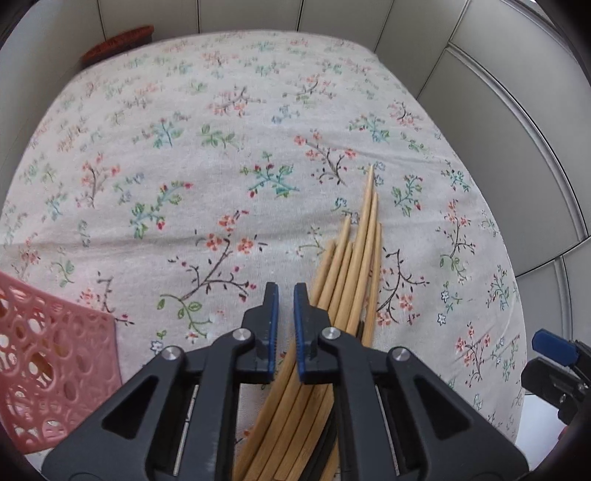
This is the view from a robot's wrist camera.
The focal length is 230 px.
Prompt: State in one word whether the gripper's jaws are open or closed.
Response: Open

Prompt: How far does the camera sit from the point at (299, 428)?
Response: Maybe 90 millimeters.

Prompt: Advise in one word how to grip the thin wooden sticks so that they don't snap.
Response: Gently

Prompt: What depth does the camera see the floral tablecloth at (222, 148) at?
Response: It's roughly 165 millimeters from the lens.

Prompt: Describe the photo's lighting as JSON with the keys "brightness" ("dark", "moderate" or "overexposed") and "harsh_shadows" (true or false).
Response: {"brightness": "moderate", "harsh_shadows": false}

